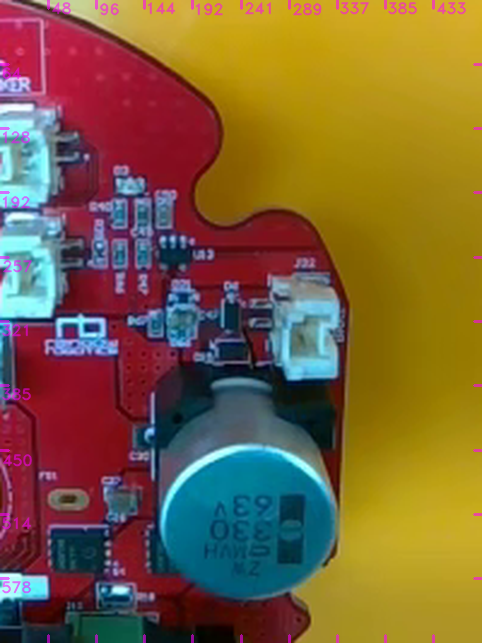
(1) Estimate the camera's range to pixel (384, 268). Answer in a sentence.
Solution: Its depth is about 117 mm.
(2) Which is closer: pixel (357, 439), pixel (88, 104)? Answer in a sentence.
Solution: The closer one is pixel (88, 104).
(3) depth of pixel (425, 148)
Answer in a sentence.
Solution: It's about 113 mm away.
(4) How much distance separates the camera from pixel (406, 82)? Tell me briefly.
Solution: Looks like 110 mm.
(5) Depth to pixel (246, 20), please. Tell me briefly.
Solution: Estimated at 105 mm.
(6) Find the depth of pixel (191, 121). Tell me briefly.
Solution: Approximately 94 mm.
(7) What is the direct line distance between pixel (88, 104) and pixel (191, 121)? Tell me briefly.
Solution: approx 10 mm
